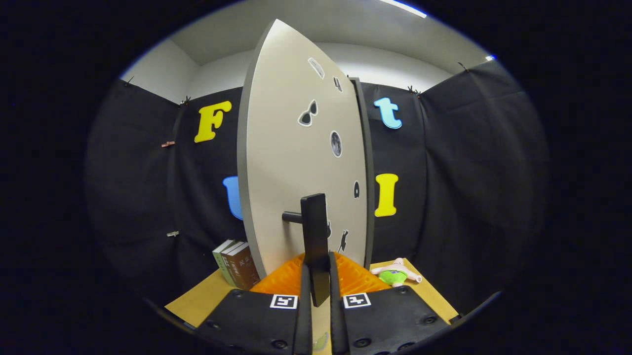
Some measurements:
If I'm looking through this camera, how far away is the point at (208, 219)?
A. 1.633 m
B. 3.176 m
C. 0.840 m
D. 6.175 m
C

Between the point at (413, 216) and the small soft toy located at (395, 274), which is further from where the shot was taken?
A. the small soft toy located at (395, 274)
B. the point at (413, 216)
B

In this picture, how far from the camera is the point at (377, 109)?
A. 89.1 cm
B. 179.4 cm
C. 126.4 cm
A

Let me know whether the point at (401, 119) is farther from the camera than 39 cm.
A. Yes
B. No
A

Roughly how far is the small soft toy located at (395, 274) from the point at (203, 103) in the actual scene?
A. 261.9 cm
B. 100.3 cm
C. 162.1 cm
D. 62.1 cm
C

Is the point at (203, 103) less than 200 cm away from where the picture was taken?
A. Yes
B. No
A

